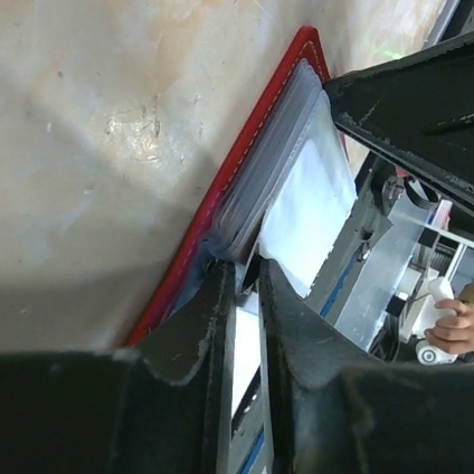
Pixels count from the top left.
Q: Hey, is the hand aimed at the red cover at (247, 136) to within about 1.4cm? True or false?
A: false
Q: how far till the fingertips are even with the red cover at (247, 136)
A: 2.5cm
